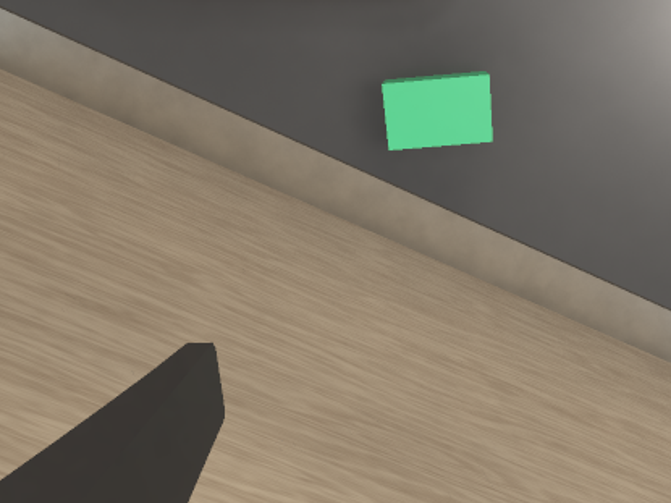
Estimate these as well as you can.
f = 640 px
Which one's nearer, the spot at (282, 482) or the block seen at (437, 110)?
block seen at (437, 110)
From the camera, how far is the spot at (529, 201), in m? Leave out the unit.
0.400
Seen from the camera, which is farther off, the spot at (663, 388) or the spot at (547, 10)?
spot at (663, 388)
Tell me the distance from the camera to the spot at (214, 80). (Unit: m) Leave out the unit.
0.405
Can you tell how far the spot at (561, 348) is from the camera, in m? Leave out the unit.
1.130
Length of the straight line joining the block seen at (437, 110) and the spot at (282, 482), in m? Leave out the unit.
0.386
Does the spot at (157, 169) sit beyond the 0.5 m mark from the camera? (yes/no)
yes
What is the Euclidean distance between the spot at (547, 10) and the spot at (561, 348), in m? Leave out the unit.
0.884
